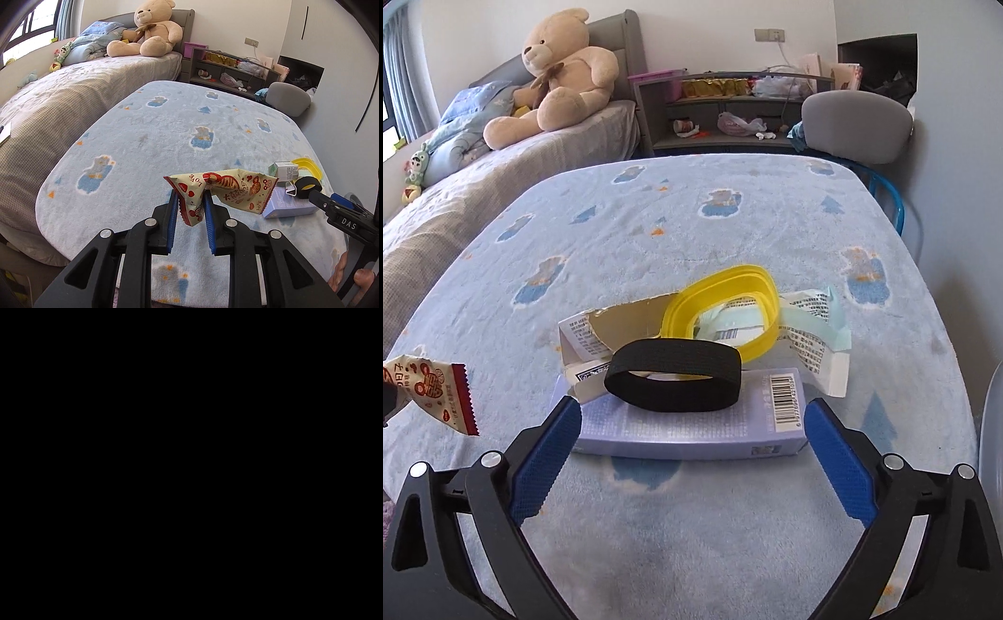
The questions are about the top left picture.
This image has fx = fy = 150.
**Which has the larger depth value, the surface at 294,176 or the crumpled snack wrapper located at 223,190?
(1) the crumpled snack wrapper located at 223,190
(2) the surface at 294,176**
(2) the surface at 294,176

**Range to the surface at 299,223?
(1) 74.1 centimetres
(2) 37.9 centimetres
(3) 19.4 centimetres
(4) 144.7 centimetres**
(3) 19.4 centimetres

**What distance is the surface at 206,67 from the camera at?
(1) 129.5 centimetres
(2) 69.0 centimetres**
(1) 129.5 centimetres

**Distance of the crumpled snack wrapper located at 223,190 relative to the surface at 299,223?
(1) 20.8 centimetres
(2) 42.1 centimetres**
(1) 20.8 centimetres

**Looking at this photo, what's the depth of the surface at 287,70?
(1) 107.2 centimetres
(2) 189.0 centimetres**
(1) 107.2 centimetres

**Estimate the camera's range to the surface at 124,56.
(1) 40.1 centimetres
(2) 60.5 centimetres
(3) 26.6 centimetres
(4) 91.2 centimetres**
(4) 91.2 centimetres

